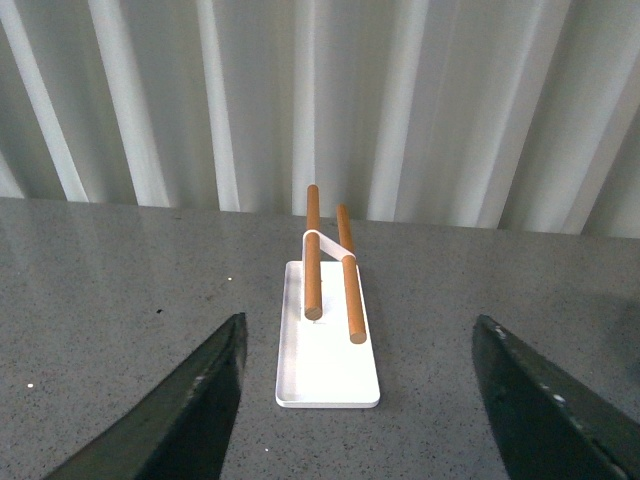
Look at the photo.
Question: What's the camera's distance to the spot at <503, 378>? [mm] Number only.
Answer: 85

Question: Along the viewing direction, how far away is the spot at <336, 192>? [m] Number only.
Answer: 0.718

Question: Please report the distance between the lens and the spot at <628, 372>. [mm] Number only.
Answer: 458

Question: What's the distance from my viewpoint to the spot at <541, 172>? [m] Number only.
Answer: 0.701

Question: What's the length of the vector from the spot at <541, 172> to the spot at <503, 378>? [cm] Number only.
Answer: 72.8

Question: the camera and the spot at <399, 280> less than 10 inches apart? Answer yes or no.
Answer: no

